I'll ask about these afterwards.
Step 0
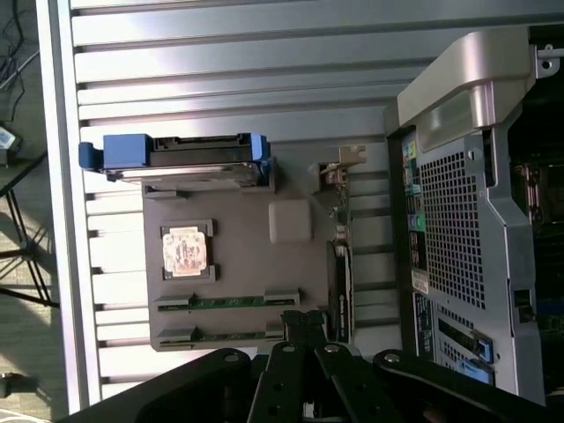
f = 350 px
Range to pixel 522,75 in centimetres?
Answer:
20.6 centimetres
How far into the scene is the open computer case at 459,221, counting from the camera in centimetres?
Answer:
26.0 centimetres
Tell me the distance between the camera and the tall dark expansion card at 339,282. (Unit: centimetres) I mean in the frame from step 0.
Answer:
29.2 centimetres
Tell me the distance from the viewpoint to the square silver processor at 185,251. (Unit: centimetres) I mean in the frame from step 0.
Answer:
34.9 centimetres
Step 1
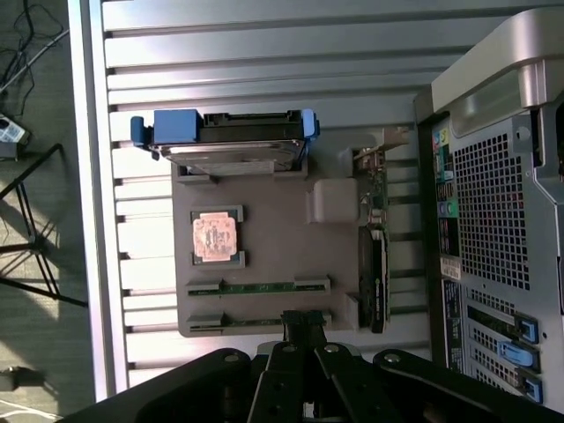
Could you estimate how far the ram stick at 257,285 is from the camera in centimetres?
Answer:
35.7 centimetres
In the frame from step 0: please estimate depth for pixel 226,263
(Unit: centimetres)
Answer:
36.2 centimetres
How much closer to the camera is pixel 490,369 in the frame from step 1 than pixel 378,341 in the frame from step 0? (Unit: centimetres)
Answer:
5.9 centimetres
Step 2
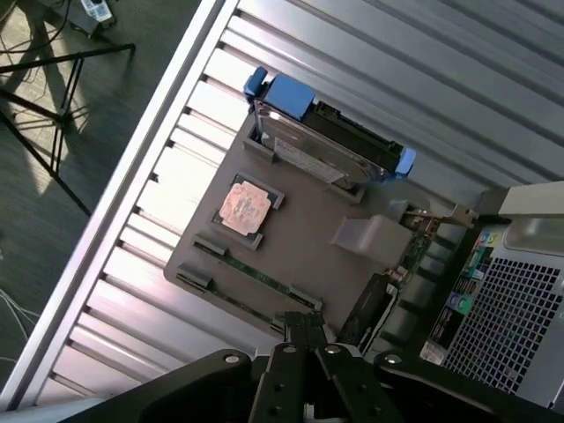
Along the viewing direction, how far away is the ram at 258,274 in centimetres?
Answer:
35.3 centimetres
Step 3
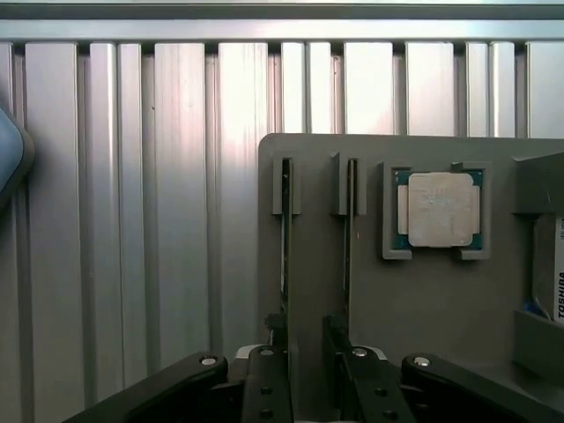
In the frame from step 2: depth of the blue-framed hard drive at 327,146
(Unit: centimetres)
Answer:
22.5 centimetres
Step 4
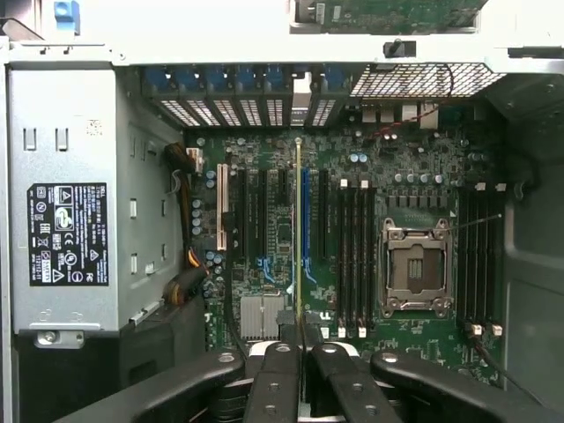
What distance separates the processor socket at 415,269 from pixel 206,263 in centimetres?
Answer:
21.4 centimetres
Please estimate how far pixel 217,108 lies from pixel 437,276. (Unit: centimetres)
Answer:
27.1 centimetres
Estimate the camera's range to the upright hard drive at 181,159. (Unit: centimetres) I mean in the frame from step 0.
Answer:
21.7 centimetres
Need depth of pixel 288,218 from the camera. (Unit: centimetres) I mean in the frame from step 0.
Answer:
22.8 centimetres
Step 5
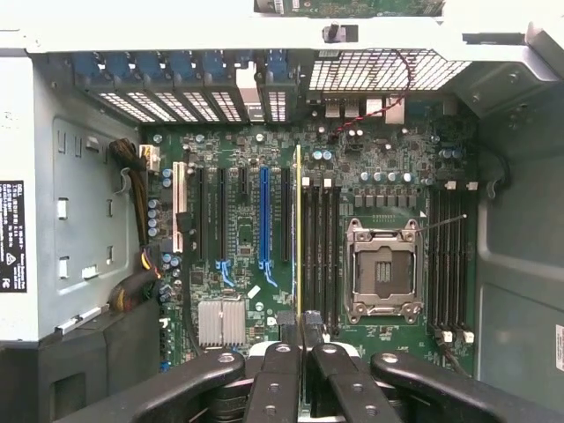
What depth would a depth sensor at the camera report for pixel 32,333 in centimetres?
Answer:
19.9 centimetres
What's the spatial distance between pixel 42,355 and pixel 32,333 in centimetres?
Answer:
1.4 centimetres
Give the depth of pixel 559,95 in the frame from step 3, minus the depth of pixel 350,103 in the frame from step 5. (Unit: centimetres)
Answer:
-9.9 centimetres
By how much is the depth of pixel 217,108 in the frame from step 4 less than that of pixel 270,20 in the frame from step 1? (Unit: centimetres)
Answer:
8.6 centimetres
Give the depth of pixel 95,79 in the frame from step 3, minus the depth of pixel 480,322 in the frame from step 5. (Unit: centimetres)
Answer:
-11.6 centimetres
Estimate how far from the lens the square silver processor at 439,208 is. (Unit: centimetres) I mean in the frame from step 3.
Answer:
19.9 centimetres
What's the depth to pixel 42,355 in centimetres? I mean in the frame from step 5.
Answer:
19.9 centimetres
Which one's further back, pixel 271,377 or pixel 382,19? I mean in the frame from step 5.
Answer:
pixel 382,19
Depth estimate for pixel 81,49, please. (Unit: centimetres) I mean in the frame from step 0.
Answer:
37.2 centimetres
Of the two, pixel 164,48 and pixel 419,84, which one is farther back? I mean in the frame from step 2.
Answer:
pixel 164,48
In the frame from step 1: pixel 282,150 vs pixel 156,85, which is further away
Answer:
pixel 156,85
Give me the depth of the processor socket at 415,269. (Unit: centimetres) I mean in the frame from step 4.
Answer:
35.6 centimetres
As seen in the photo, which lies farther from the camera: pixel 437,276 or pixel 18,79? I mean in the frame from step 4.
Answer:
pixel 437,276
